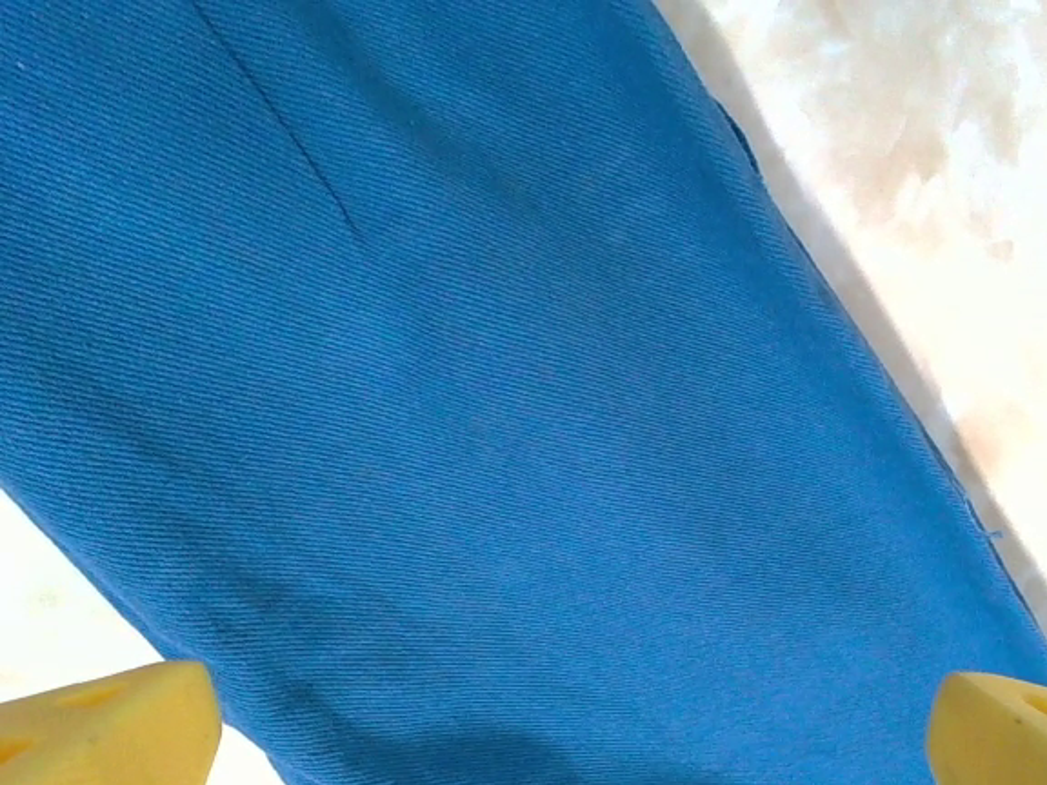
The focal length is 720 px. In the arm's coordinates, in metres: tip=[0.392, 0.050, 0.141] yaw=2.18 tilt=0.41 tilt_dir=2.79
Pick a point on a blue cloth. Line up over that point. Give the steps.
Blue cloth: pixel (438, 391)
Where the gripper would land: (440, 488)
Offset right in the image ~ 0.000 m
Offset up in the image ~ 0.026 m
Image right, in the arm's axes = (cos(yaw), sin(yaw)) = (cos(2.18), sin(2.18)) = (-0.572, 0.820)
Image up, in the arm's axes = (-sin(yaw), cos(yaw)) = (-0.820, -0.572)
Move = offset right * image right + offset up * image up = 0.000 * (-0.572, 0.820) + 0.026 * (-0.820, -0.572) = (-0.021, -0.015) m
Target = tip + move = (0.392, 0.050) + (-0.021, -0.015) = (0.371, 0.035) m
Distance to move = sqrt((-0.021)**2 + (-0.015)**2) = 0.026 m
Lined up already (within 0.02 m)? 0.026 >= 0.02, so no
